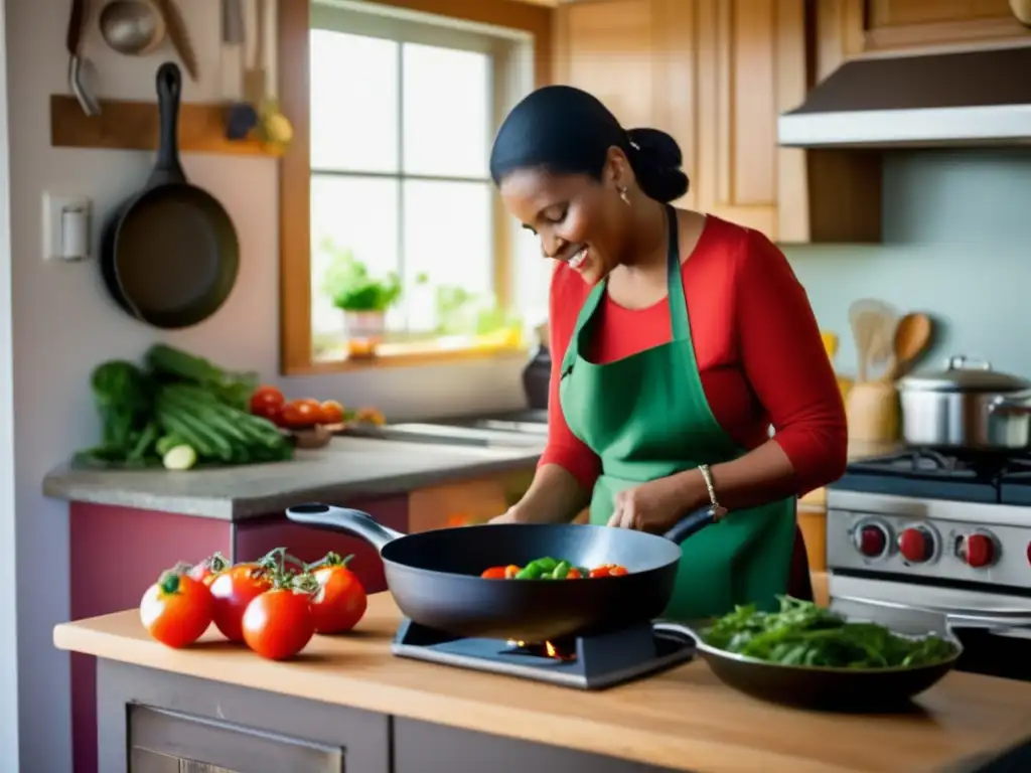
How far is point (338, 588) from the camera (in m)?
1.954
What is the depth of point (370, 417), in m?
4.016
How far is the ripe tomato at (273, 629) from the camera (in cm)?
183.1
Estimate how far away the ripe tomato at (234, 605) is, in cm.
192.1
